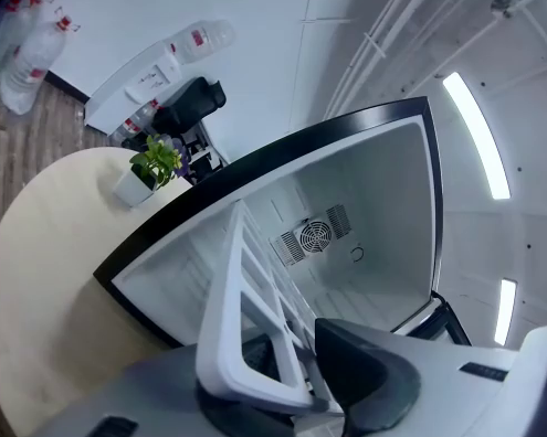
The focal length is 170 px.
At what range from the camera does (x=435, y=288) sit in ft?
0.775

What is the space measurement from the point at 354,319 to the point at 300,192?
12.79 inches

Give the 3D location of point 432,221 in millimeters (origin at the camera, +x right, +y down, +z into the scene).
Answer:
(239, -3, 185)

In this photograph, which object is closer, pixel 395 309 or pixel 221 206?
pixel 221 206

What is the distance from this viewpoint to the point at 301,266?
419mm

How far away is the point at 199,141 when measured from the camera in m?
2.058

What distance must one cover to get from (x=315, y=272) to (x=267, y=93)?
2.816m

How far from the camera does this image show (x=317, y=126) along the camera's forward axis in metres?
0.139

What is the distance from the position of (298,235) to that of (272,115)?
3.137 meters

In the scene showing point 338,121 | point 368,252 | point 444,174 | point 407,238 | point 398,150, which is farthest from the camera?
point 444,174

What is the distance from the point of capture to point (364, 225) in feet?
1.322

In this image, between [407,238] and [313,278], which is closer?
[407,238]

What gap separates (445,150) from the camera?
1702 millimetres

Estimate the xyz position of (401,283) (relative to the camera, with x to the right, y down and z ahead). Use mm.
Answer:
(313, 155, 313)

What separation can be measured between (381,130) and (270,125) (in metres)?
3.457

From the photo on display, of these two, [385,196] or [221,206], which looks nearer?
[221,206]

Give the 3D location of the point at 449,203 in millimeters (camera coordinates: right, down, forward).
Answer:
(2986, -375, 1943)

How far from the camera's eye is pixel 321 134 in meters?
0.141

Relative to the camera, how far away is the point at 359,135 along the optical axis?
144 mm

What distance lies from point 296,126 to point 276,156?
12.856 feet

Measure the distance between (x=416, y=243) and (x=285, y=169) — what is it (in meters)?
0.280

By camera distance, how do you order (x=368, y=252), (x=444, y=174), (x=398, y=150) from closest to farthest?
(x=398, y=150)
(x=368, y=252)
(x=444, y=174)

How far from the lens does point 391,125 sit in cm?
14.3
